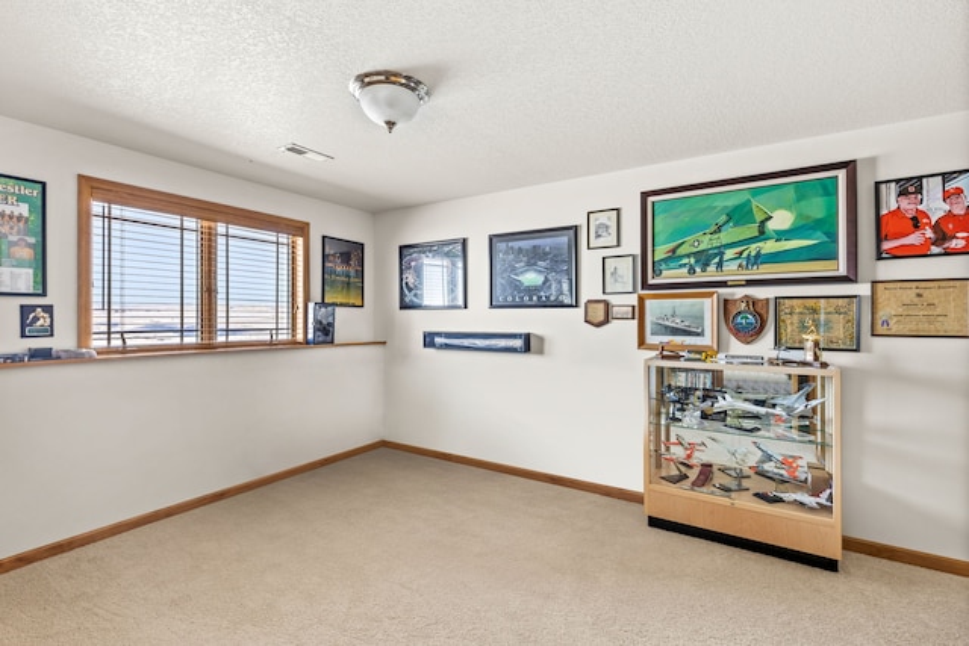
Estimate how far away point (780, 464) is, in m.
2.857
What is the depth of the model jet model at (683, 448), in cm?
312.9
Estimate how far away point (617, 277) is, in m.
3.575
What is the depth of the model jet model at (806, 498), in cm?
264.6
